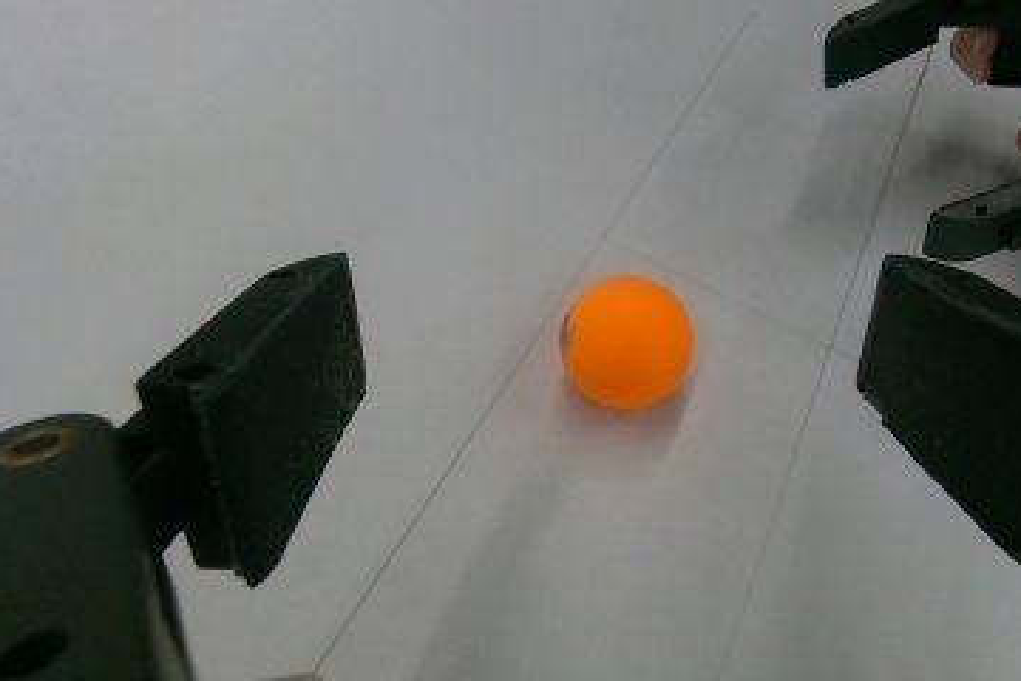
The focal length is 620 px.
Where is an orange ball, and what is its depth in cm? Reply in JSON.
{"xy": [628, 330], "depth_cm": 17.0}
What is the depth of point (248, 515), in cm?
7.1
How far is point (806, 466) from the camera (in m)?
0.196
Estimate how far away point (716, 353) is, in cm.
21.4
